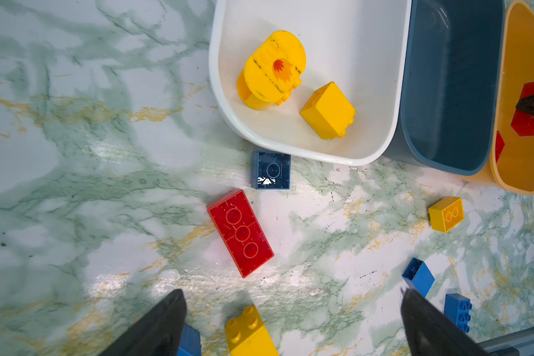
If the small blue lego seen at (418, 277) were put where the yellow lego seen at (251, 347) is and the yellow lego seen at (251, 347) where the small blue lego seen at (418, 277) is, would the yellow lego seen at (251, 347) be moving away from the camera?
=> Yes
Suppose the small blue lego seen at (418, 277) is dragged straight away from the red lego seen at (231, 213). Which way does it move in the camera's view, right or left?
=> Right
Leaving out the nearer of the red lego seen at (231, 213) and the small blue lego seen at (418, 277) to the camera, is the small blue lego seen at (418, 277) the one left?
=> Yes
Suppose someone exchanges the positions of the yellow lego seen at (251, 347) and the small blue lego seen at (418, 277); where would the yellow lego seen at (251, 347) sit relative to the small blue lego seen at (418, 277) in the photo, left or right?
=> Right
